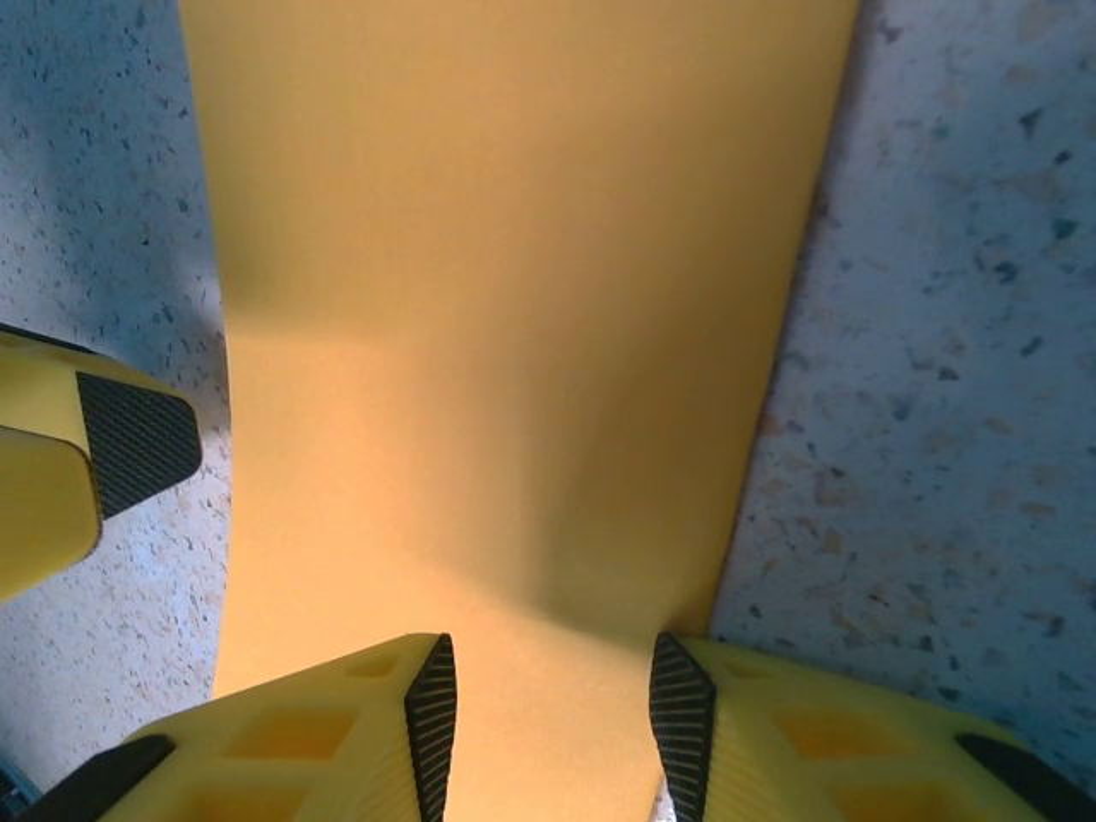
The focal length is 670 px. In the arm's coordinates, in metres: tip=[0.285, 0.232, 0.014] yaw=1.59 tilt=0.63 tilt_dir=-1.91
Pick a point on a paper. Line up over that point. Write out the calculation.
Paper: at (514, 293)
Where the gripper would land: (587, 642)
Error right in the image ≈ -0.011 m
Error up in the image ≈ 0.050 m
Image right, in the arm's axes = (cos(yaw), sin(yaw)) = (cos(1.59), sin(1.59)) = (-0.019, 1.000)
Image up, in the arm's axes = (-sin(yaw), cos(yaw)) = (-1.000, -0.019)
Move = error right × image right + error up × image up = -0.011 × (-0.019, 1.000) + 0.050 × (-1.000, -0.019) = (-0.050, -0.012) m
Goal = tip + move = (0.285, 0.232) + (-0.050, -0.012) = (0.235, 0.220) m
Distance to move = √((-0.050)² + (-0.012)²) = 0.051 m
Lined up already (within 0.02 m)? 0.051 ≥ 0.02, so no
